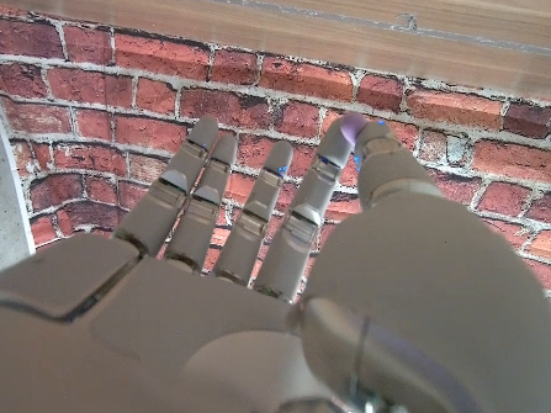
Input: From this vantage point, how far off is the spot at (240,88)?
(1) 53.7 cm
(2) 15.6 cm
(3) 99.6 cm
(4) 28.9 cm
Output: (1)
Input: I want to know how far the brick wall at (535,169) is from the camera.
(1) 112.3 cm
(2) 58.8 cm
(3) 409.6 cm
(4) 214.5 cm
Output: (2)
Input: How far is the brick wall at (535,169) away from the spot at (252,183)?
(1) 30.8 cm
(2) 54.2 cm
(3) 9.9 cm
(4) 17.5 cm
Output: (2)
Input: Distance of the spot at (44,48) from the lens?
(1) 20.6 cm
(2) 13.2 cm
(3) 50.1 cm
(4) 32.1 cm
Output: (3)
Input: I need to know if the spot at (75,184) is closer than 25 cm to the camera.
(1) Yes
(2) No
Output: (2)
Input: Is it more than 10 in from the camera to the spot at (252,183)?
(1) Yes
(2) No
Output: (1)
